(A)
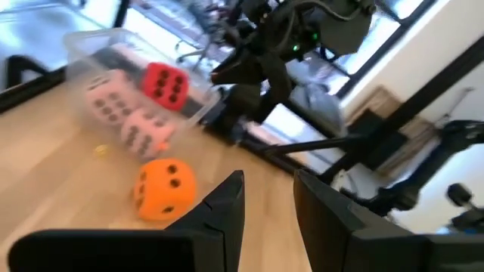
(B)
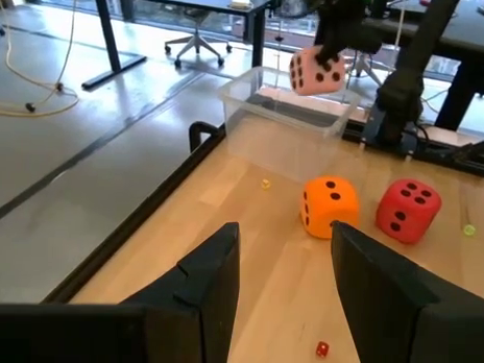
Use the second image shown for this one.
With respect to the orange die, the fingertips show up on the left side of the frame.
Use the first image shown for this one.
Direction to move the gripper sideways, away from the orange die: right.
